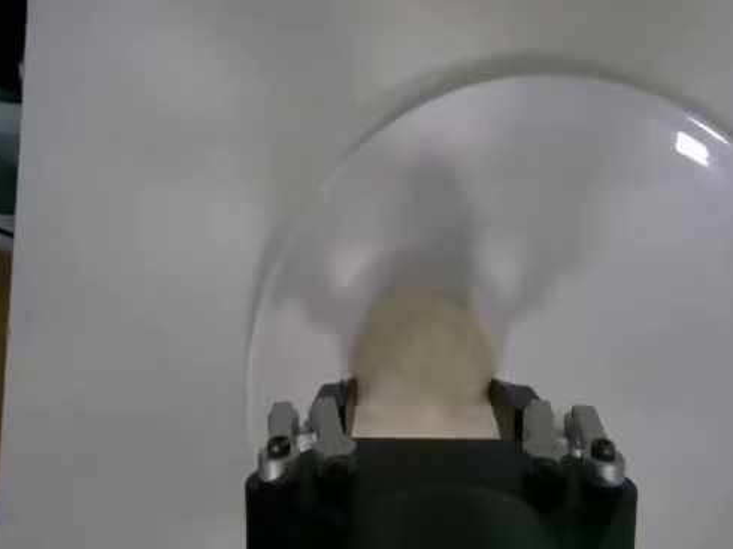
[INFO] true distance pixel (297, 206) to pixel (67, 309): 132 mm.
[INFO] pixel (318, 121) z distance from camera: 271 mm.
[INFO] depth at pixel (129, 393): 267 mm.
